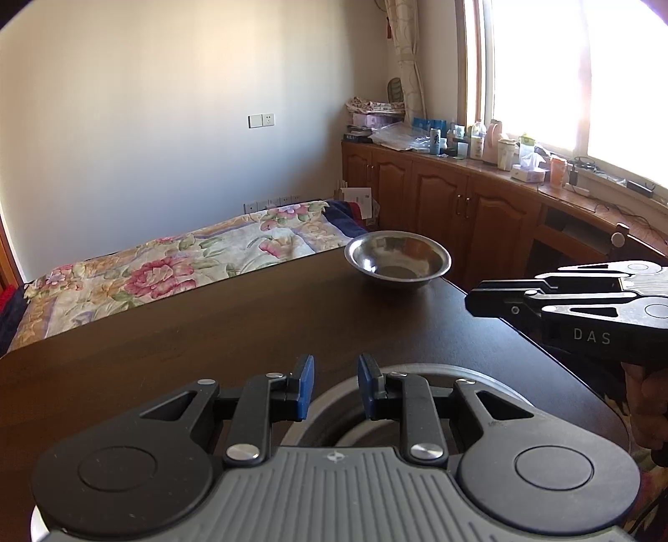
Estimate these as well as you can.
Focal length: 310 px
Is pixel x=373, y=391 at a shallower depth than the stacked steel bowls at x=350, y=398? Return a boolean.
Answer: True
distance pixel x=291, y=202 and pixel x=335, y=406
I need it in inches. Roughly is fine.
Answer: 83
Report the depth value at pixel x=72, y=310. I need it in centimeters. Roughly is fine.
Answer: 74
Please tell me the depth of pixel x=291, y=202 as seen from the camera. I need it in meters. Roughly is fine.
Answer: 2.15
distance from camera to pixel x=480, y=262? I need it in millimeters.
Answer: 1332
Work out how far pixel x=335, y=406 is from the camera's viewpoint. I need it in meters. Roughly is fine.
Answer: 0.18
